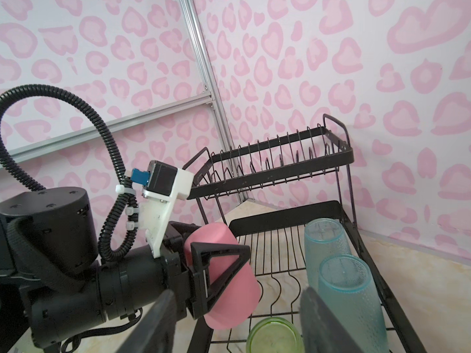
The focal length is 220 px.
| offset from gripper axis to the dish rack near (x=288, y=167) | 0.080 m right / 0.046 m down |
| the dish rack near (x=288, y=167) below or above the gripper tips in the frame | above |
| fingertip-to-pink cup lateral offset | 0.006 m right |
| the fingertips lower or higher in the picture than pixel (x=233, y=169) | lower |
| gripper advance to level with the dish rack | 0.228 m |
